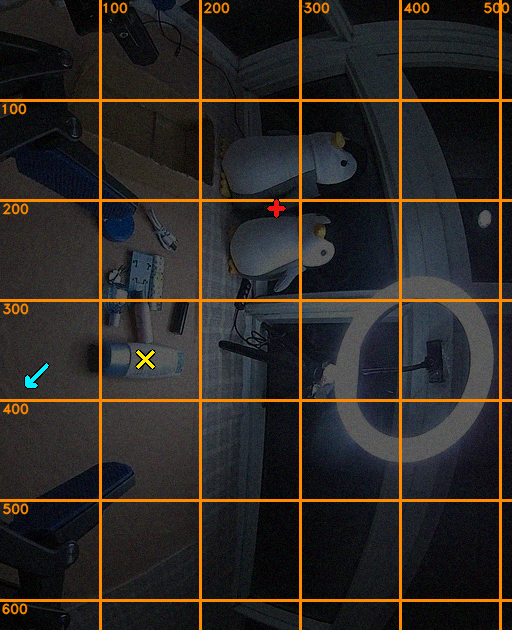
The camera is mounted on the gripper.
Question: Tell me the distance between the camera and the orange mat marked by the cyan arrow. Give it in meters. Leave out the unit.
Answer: 0.229

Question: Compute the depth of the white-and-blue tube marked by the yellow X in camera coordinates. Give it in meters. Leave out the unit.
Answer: 0.345

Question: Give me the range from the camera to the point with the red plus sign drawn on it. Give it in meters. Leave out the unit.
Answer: 0.538

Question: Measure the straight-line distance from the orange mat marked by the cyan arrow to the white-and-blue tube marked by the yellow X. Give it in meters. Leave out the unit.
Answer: 0.154

